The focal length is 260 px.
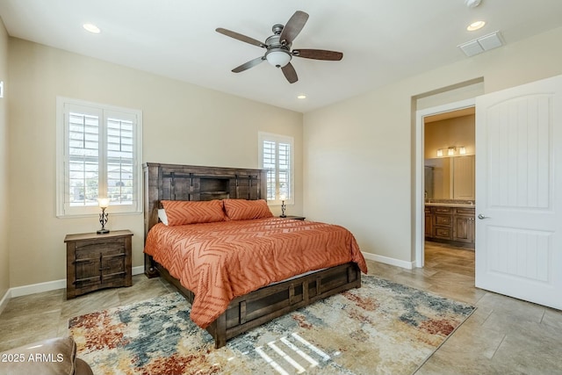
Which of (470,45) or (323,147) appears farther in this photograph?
(323,147)

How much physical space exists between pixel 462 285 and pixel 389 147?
2.26m

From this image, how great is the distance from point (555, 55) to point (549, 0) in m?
0.78

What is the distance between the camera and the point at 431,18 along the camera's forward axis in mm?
2701

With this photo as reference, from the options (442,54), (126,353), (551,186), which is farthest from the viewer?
(442,54)

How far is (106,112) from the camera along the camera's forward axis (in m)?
3.62

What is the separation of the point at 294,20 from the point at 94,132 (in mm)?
3012

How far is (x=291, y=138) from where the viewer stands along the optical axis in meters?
5.84

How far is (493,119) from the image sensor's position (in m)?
3.22

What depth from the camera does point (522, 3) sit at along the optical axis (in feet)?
8.12

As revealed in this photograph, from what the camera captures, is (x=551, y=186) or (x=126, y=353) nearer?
(x=126, y=353)

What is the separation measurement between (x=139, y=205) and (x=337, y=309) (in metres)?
3.08

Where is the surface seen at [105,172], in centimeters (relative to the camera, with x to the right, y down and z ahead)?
(-240, -20, 360)

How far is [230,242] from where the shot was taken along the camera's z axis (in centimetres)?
244

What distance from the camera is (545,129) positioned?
9.37 ft

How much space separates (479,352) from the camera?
6.72 ft

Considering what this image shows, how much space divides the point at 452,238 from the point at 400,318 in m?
4.17

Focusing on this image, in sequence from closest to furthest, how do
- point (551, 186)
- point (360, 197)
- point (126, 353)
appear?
point (126, 353) → point (551, 186) → point (360, 197)

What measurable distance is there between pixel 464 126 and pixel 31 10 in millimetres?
7643

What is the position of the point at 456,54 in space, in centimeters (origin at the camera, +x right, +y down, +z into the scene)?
(225, -172, 338)

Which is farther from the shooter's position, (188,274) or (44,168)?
(44,168)

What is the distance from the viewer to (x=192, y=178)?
4316 mm

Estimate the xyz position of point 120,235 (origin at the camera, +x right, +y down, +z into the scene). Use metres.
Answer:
(-2.01, 0.61, 3.31)
